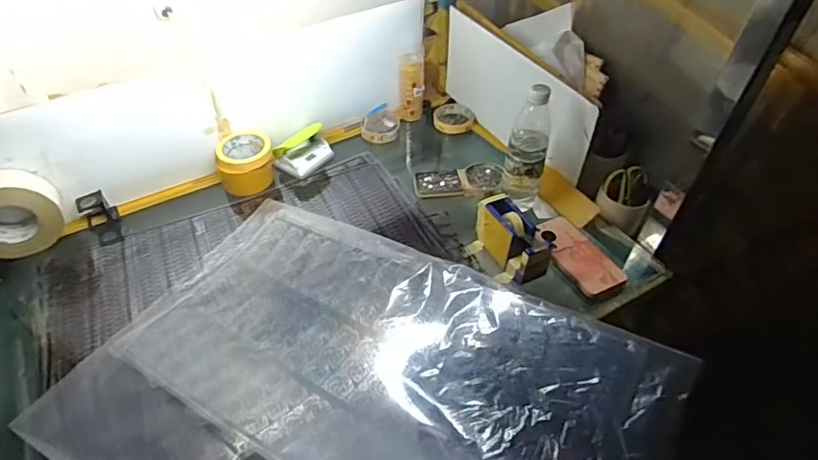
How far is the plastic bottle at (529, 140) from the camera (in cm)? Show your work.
Opposite edges: (541, 83), (517, 206)
Actual span: about 21.0 cm
Span in pixels = sqrt((541 - 517)^2 + (206 - 83)^2) = 125 px
Focal length: about 510 px
Distance from the camera = focal length * actual span / span in pixels = 510 * 21.0 / 125 = 85.7 cm
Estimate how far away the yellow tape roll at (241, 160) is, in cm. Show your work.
Opposite edges: (245, 131), (245, 197)
Actual span: about 12.6 cm
Span in pixels = 197 - 131 = 66 px
Distance from the camera = focal length * actual span / span in pixels = 510 * 12.6 / 66 = 97.4 cm
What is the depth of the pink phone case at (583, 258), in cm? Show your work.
Opposite edges: (542, 222), (614, 293)
Actual span: about 16.3 cm
Span in pixels = sqrt((614 - 542)^2 + (293 - 222)^2) = 101 px
Distance from the camera = focal length * actual span / span in pixels = 510 * 16.3 / 101 = 82.3 cm
